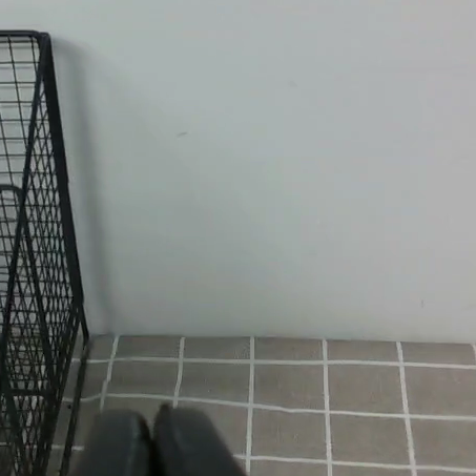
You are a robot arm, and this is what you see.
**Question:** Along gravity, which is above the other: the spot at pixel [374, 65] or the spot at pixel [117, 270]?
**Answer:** the spot at pixel [374, 65]

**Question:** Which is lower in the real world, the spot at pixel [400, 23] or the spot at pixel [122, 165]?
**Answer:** the spot at pixel [122, 165]

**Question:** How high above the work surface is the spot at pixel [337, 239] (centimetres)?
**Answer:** 8.6 cm

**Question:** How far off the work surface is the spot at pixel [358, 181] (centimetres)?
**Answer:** 13.1 cm

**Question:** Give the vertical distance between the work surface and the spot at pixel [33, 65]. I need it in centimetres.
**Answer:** 21.3 cm

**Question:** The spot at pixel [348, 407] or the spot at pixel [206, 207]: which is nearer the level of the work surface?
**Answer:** the spot at pixel [348, 407]

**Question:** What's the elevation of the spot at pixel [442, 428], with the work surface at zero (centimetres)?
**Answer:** 0.0 cm

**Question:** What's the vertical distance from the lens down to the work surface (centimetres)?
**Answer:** 47.9 cm

